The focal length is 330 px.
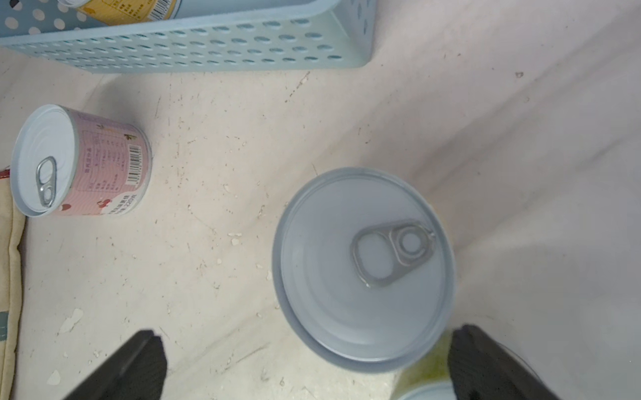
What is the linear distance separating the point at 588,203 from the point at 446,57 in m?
0.10

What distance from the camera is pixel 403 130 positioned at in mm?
197

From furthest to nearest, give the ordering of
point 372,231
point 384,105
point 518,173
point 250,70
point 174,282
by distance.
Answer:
point 174,282, point 250,70, point 384,105, point 518,173, point 372,231

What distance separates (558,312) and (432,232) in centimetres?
8.5

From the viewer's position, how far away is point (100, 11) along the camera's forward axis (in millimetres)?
234

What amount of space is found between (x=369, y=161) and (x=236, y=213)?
0.327ft

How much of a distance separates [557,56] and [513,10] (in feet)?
0.11

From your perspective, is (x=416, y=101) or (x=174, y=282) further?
(x=174, y=282)

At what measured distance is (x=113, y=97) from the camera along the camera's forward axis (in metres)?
0.29

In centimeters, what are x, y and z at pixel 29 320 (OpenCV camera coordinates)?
(-27.6, 10.5, 31.8)

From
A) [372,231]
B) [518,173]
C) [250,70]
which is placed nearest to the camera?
[372,231]

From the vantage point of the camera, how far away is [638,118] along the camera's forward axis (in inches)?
6.25

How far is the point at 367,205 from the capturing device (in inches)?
5.59

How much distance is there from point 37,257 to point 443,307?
0.37 meters

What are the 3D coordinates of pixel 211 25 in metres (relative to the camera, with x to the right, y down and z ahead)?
(-0.051, -0.077, 0.147)

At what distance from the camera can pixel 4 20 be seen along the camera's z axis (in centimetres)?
23.6

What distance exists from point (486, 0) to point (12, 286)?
17.66 inches

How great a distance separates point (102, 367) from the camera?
8.1cm

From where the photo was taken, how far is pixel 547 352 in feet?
0.56

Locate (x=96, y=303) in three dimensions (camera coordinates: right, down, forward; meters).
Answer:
(-0.190, 0.080, 0.285)

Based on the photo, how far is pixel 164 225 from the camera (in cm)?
26.2

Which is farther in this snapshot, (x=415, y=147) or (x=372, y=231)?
(x=415, y=147)

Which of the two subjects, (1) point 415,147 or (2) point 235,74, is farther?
(2) point 235,74
